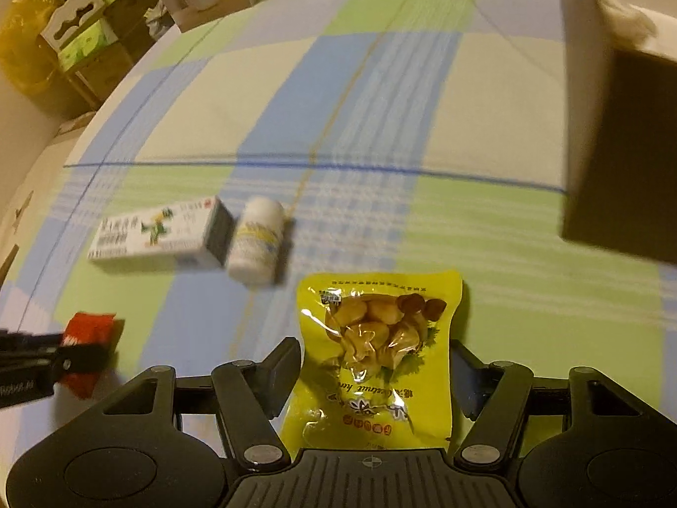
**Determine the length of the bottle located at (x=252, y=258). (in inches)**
2.0 inches

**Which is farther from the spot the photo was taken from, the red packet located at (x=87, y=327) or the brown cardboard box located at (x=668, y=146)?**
The red packet

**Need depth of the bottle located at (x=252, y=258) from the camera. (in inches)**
7.5 inches

